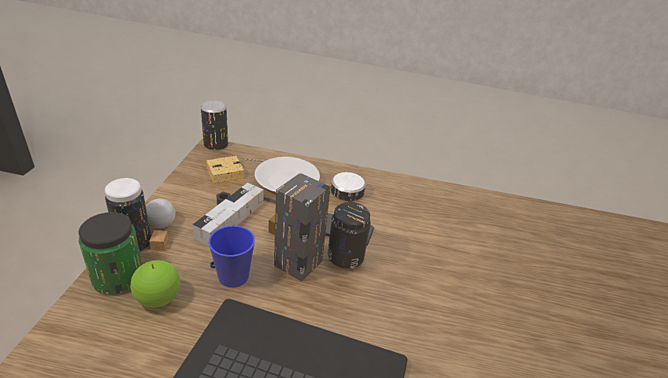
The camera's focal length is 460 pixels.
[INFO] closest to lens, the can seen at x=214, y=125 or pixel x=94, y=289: pixel x=94, y=289
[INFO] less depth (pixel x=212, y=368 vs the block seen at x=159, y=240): pixel x=212, y=368
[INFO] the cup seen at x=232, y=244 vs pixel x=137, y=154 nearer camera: the cup seen at x=232, y=244
